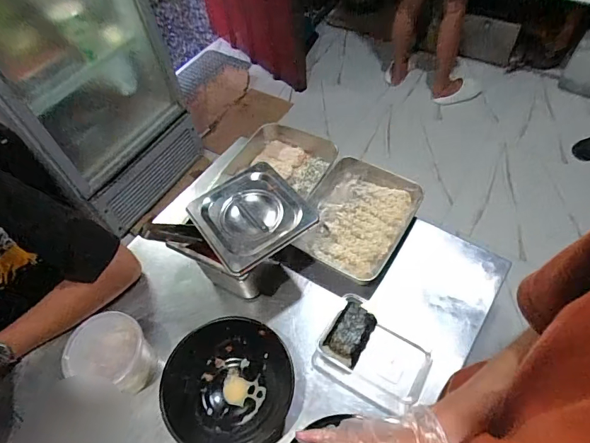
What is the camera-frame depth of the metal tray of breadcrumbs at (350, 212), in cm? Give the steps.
Edges: (383, 169), (328, 265)
True size across the view ≈ 21.8 cm
Size in pixels = √((383 - 328)² + (265 - 169)²) = 111 px
Focal length ≈ 410 px
Distance from the camera = focal length × true size / size in pixels = 410 × 21.8 / 111 = 80.5 cm
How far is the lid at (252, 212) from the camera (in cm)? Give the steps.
Edges: (207, 244), (292, 187)
True size across the view ≈ 16.5 cm
Size in pixels = √((292 - 207)² + (244 - 187)²) = 102 px
Distance from the camera = focal length × true size / size in pixels = 410 × 16.5 / 102 = 66.3 cm
